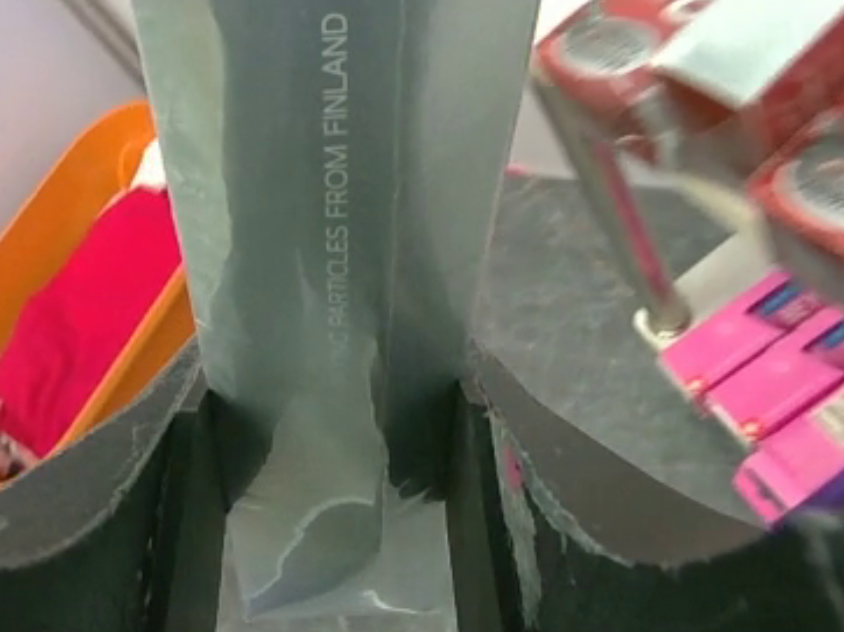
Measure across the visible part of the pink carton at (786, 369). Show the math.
Actual size ~ 3.6 cm
Opposite edges: (771, 347), (810, 402)
Size in pixels = sqrt((810 - 771)**2 + (402 - 347)**2) = 67 px
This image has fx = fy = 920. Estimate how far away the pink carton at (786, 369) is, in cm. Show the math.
Distance = focal length * actual size / size in pixels = 920 * 3.6 / 67 = 49.4 cm
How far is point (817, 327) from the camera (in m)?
0.51
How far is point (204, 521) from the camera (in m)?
0.10
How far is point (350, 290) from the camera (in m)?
0.10
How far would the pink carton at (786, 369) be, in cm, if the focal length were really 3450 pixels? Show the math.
Distance = focal length * actual size / size in pixels = 3450 * 3.6 / 67 = 185.4 cm
